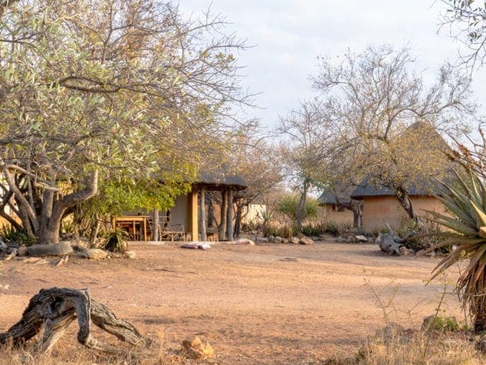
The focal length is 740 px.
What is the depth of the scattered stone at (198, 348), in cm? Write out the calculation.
Endpoints: (183, 340), (213, 356)
True size ≈ 35.4 cm
Size in the image = √((213 - 183)² + (356 - 340)²) = 34 px
Distance from the camera = focal length × true size / size in the image = 740 × 35.4 / 34 = 770.5 cm
